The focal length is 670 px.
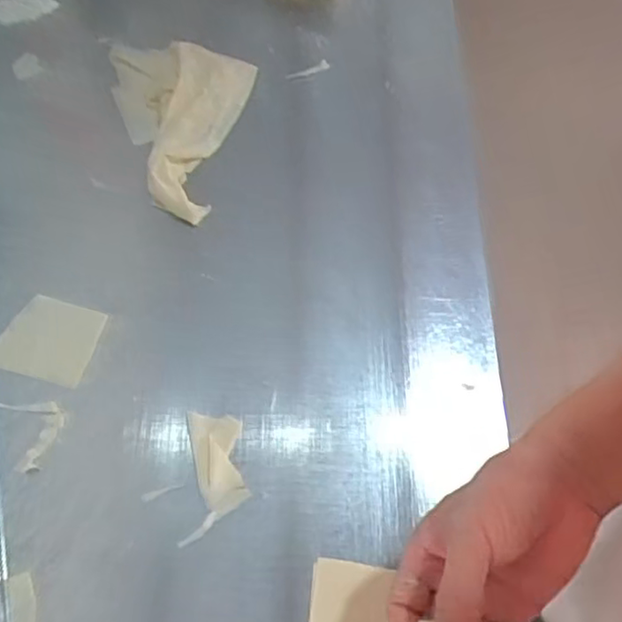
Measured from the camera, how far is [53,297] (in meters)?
0.633

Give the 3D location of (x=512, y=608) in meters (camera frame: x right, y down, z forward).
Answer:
(0.123, 0.182, 0.407)

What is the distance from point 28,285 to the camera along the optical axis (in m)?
0.640

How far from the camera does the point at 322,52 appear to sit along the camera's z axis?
757mm

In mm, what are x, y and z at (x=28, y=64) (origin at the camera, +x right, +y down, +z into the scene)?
(-313, -274, 739)

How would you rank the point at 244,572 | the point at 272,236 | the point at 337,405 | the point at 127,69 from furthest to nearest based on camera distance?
the point at 127,69 > the point at 272,236 > the point at 337,405 > the point at 244,572

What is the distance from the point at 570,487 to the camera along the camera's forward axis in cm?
38.3

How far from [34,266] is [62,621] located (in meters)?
0.326

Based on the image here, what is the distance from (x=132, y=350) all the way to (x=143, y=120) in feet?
0.857

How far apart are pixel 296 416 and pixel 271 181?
0.249 meters

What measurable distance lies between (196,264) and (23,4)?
39.9 cm

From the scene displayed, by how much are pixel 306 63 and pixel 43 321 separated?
0.404 metres

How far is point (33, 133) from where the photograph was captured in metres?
0.717

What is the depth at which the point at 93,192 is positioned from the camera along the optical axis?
0.679 m

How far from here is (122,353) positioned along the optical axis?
61.6cm

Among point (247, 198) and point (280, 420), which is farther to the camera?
point (247, 198)

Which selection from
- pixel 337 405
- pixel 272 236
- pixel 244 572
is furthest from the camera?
pixel 272 236

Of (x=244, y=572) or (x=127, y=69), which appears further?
(x=127, y=69)

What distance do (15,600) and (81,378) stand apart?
18.5 cm

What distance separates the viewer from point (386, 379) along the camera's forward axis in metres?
0.612

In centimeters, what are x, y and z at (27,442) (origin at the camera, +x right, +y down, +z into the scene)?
(-24.3, 11.3, 57.2)

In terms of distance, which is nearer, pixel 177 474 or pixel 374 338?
pixel 177 474

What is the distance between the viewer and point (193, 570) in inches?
21.19
